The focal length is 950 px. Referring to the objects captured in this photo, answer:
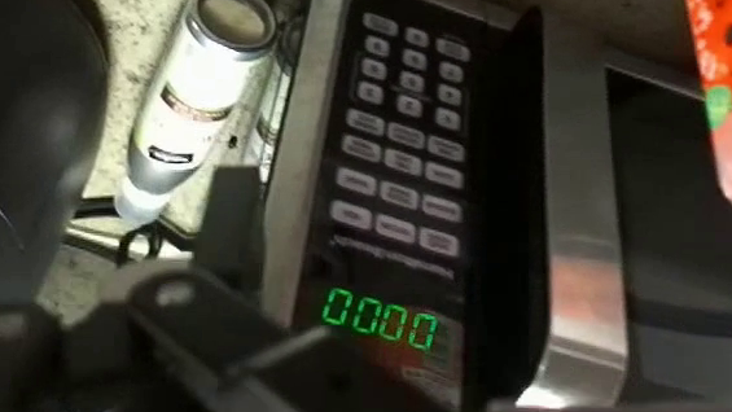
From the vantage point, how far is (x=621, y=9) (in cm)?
52.3

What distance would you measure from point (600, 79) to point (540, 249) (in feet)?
0.342

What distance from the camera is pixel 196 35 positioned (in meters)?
0.508

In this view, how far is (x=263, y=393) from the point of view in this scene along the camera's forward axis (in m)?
0.092

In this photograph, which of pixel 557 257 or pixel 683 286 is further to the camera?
pixel 683 286

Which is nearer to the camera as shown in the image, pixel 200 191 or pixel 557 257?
pixel 557 257

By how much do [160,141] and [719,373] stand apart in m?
0.513

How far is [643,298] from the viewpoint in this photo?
76.3 cm

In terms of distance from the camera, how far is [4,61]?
0.483 m

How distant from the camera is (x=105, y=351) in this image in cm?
11.4

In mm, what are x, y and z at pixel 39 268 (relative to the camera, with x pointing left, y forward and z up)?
(179, 524, -34)

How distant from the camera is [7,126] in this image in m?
0.474

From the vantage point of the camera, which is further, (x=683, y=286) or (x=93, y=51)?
(x=683, y=286)

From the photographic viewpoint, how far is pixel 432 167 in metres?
0.407

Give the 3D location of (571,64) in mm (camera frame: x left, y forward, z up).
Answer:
(-92, 422, 64)

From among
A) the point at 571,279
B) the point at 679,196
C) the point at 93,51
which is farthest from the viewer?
the point at 679,196

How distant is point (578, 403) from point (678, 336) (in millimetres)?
496

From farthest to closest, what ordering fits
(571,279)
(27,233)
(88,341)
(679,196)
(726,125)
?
(679,196) → (27,233) → (571,279) → (726,125) → (88,341)

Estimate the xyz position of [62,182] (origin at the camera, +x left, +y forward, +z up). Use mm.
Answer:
(173, 539, 14)

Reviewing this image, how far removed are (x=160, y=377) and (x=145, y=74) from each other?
1.680 ft

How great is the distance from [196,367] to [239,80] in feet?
1.451

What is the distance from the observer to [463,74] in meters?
0.445

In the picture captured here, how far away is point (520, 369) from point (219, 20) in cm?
27.3
